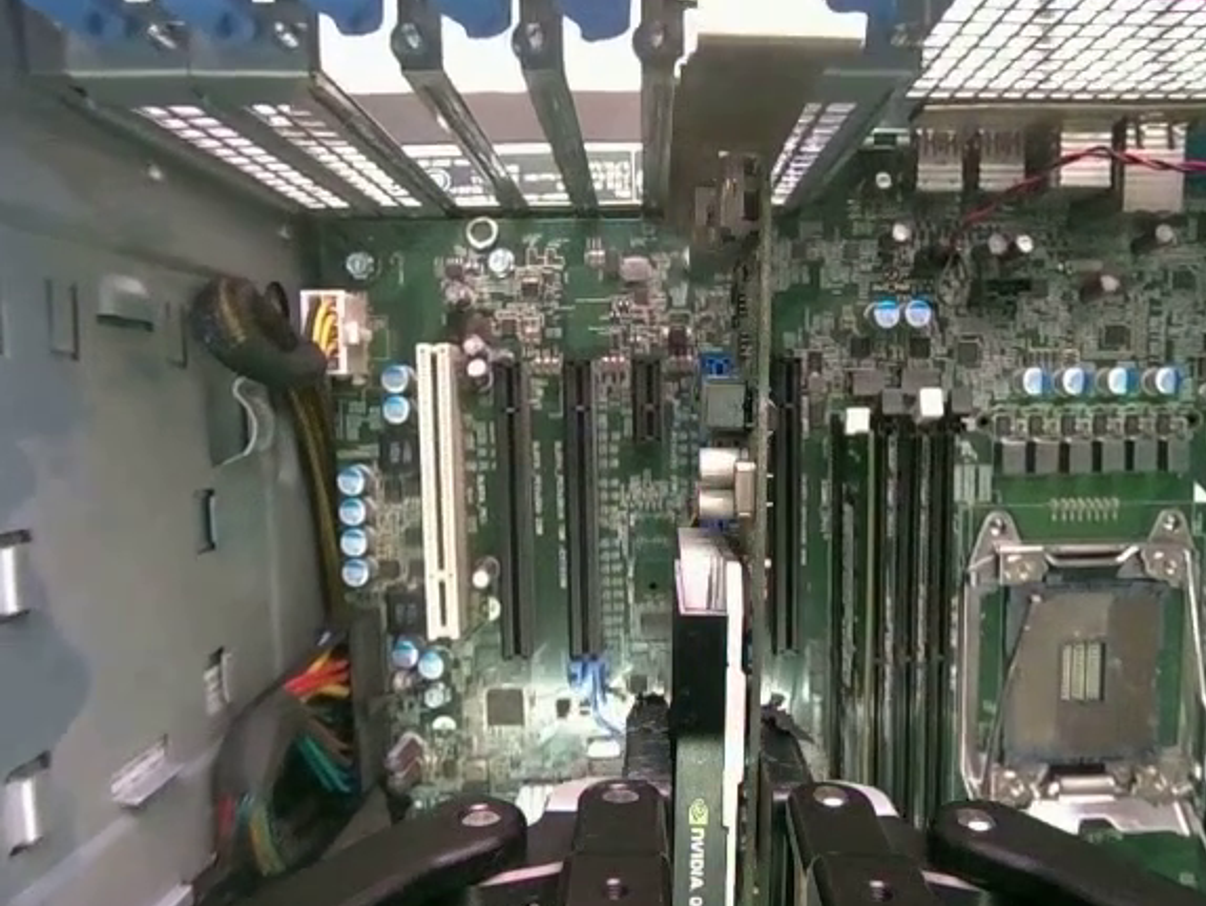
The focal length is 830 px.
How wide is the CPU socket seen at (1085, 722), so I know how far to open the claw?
0.079m
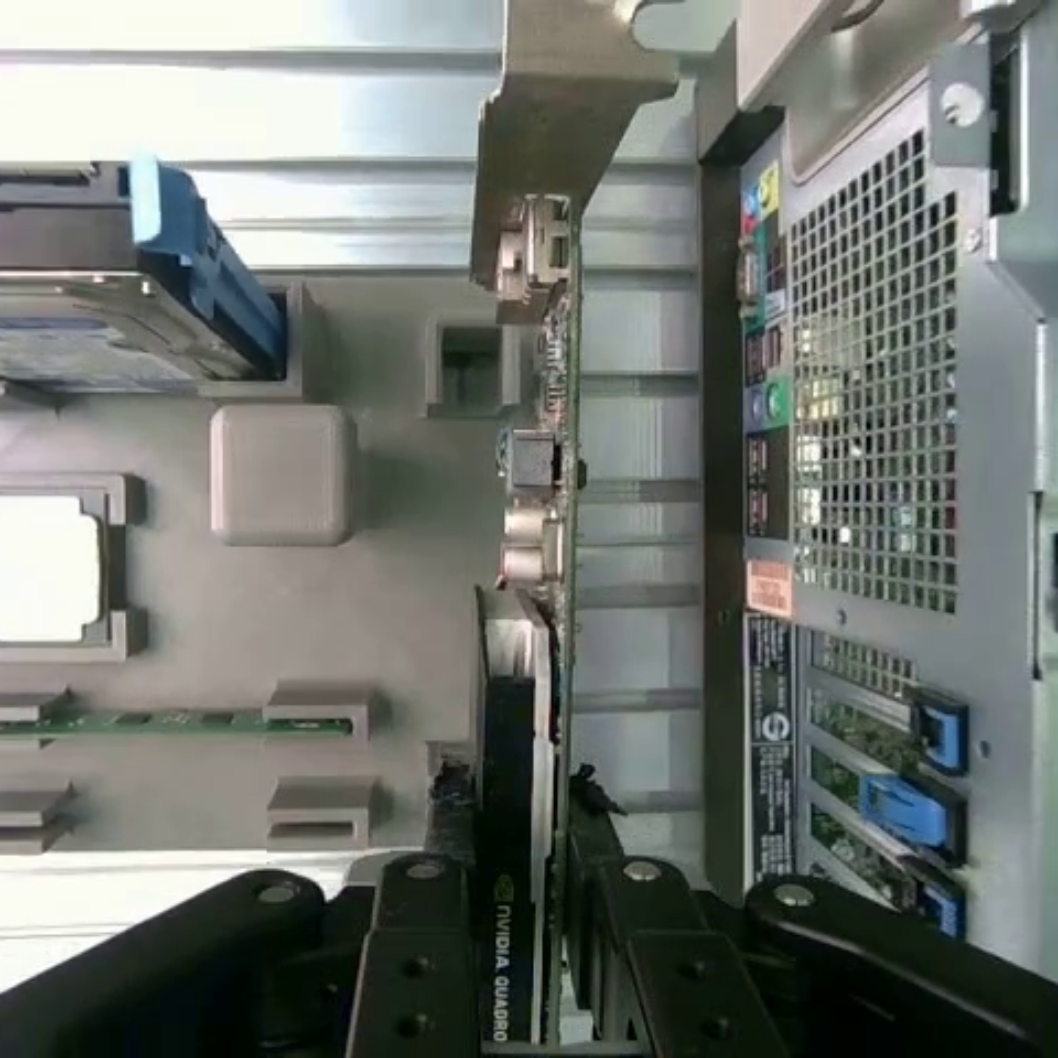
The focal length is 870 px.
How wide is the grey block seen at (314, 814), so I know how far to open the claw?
0.036m
